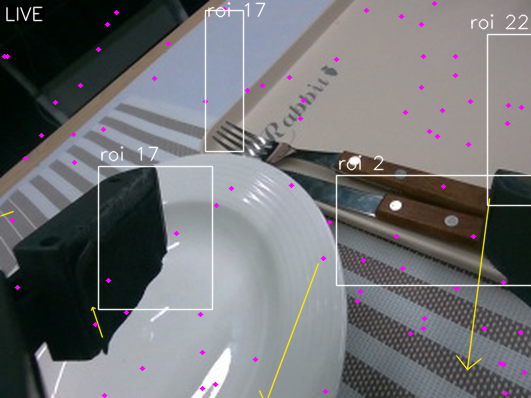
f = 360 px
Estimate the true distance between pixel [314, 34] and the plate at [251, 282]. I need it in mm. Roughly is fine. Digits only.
249
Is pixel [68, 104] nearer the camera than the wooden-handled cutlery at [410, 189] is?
no
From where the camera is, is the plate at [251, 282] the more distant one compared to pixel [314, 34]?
no
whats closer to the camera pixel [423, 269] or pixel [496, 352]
pixel [496, 352]
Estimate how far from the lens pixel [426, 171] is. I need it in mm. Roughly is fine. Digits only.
191
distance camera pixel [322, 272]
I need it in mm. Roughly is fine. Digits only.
146
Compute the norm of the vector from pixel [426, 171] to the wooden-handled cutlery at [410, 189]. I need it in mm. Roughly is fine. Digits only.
25
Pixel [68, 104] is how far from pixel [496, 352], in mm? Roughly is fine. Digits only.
1809
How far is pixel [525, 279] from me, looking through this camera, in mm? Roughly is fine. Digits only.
77
